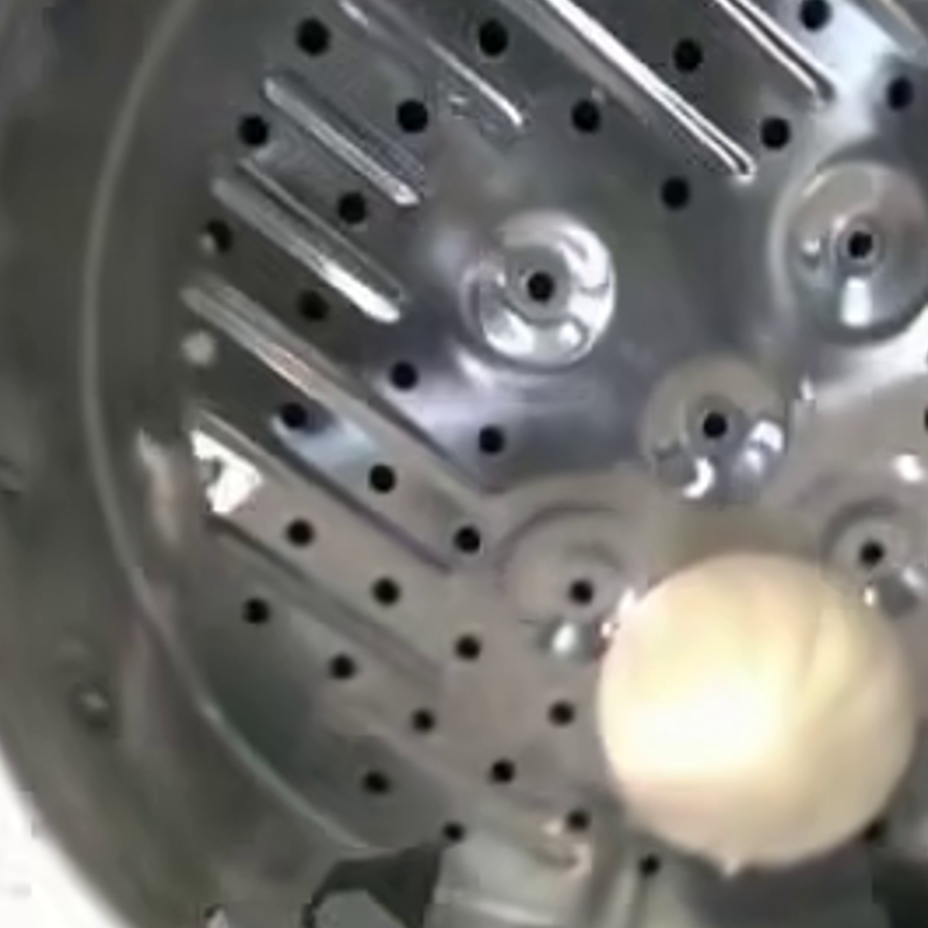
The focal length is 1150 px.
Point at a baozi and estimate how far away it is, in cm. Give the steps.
Pixel: (754, 709)
Opposite edges: (599, 734), (913, 682)
Apparent size = √((913 - 599)² + (734 - 682)²) = 318 px
Real size ≈ 7.3 cm
Depth = focal length × real size / apparent size = 1150 × 7.3 / 318 = 26.4 cm
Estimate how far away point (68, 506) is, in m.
0.237
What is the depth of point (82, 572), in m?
0.242
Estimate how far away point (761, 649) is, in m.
0.251
